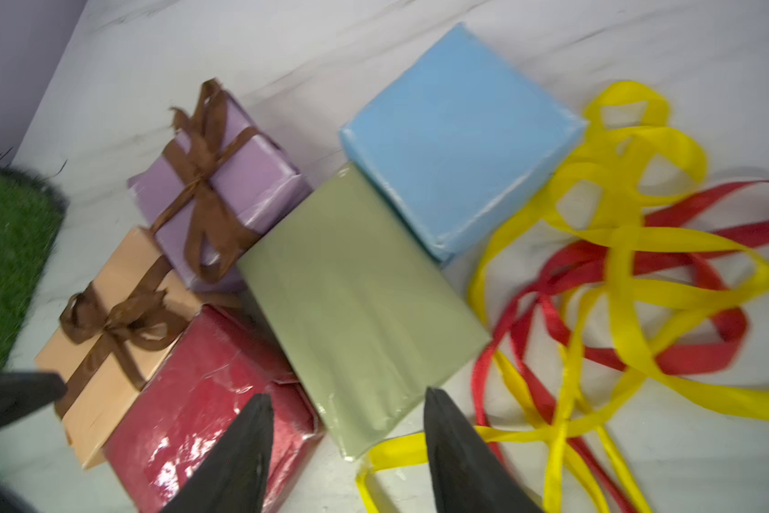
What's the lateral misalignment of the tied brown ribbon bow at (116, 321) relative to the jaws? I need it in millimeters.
left: 214
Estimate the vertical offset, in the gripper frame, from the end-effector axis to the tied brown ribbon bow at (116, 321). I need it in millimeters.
down: 106
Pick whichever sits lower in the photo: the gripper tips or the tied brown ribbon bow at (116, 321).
the gripper tips
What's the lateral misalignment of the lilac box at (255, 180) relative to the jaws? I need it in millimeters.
left: 81
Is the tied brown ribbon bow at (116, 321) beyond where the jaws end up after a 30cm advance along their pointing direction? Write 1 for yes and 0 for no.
0
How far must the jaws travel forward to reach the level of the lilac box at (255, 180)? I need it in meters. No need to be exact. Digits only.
0.20
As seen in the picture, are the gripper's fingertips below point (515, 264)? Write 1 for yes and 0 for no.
1
